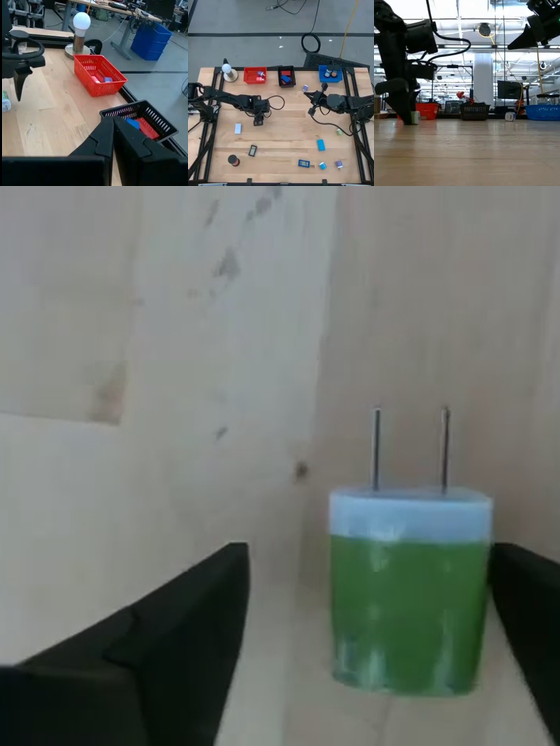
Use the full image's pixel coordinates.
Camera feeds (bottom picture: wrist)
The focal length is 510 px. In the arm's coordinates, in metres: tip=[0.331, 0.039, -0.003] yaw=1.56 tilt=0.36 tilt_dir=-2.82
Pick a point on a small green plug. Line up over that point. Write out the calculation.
Small green plug: pixel (413, 588)
Where the gripper would land: (369, 558)
Gap right in the picture ≈ 0.008 m
Gap up in the picture ≈ 0.000 m
Picture right, in the arm's axes = (cos(yaw), sin(yaw)) = (cos(1.56), sin(1.56)) = (0.011, 1.000)
Picture up, in the arm's axes = (-sin(yaw), cos(yaw)) = (-1.000, 0.011)
Move = gap right × picture right + gap up × picture up = 0.008 × (0.011, 1.000) + 0.000 × (-1.000, 0.011) = (0.000, 0.008) m
Target = tip + move = (0.331, 0.039) + (0.000, 0.008) = (0.331, 0.047) m
Length of the move = √(0.000² + 0.008²) = 0.008 m
Already lined up (within 0.02 m)? 0.008 < 0.02, so yes
